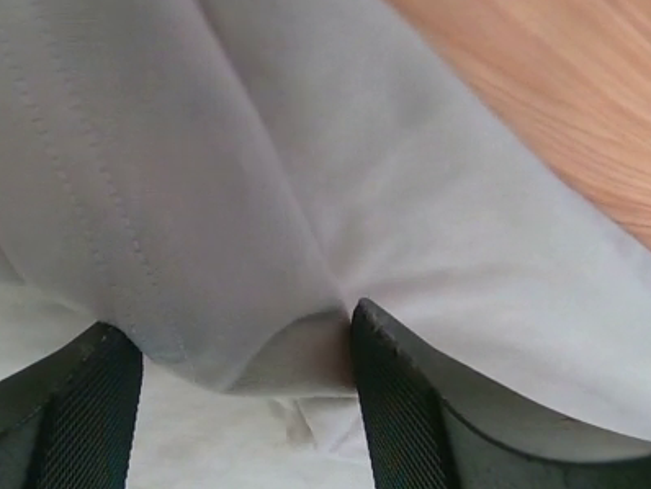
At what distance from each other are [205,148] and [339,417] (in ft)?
0.320

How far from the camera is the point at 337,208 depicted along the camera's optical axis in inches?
6.26

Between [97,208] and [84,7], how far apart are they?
3.8cm

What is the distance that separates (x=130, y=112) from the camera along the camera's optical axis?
0.393 ft

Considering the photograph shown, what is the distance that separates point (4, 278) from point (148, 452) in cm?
7.1

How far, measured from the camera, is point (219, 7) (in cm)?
12.4

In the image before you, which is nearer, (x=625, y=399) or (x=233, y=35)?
(x=233, y=35)

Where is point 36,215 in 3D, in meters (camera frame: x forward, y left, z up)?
(0.122, 0.058, 0.006)

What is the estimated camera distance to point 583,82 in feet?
0.600

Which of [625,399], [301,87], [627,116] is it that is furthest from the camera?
[625,399]

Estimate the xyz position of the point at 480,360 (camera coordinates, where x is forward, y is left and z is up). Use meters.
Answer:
(0.215, -0.050, -0.038)

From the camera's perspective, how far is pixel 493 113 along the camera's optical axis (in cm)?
17.2

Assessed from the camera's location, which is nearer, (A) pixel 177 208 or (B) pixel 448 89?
(A) pixel 177 208

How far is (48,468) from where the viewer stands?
0.259ft

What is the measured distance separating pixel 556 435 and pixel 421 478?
2.5 centimetres

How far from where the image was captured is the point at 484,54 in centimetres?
16.4

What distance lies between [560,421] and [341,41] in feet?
0.290

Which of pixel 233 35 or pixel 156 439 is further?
pixel 156 439

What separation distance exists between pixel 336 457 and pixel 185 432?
57mm

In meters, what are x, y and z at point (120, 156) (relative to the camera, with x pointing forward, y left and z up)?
(0.122, 0.041, 0.017)

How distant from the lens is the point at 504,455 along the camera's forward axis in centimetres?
6.7

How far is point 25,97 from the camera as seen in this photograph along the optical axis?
111mm

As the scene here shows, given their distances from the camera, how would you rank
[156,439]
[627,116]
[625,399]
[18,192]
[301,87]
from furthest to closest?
1. [625,399]
2. [627,116]
3. [156,439]
4. [301,87]
5. [18,192]
